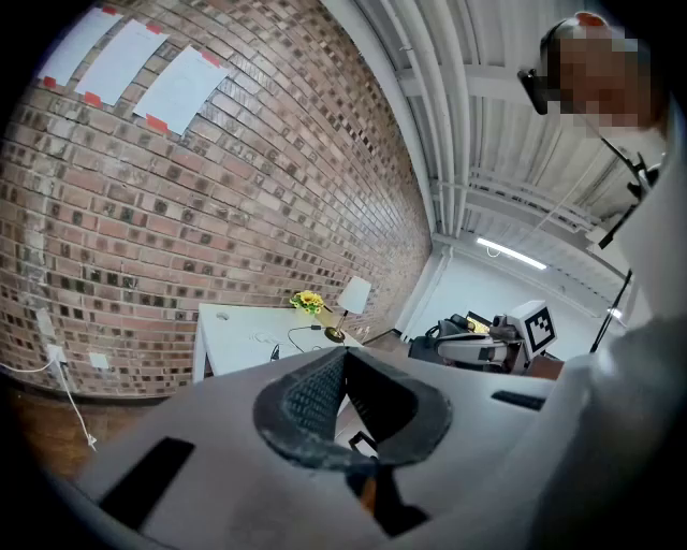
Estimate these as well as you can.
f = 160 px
<question>I'd like to know the distance between point [440, 167] and point [441, 312]. (in centimetres) Round it.</question>
<answer>~296 centimeters.</answer>
<question>is point [273, 343] closer than 35 centimeters to the camera</question>
<answer>Nope.</answer>
<question>Pick the farther one: point [440, 167] or point [399, 298].</question>
<answer>Point [399, 298].</answer>
<question>Tell me: point [216, 199] or point [425, 250], which is nearer the camera?</question>
<answer>Point [216, 199].</answer>
<question>Tell me the distance from the camera to point [441, 312]. (in centimetres) Round it.</question>
<answer>~321 centimeters.</answer>
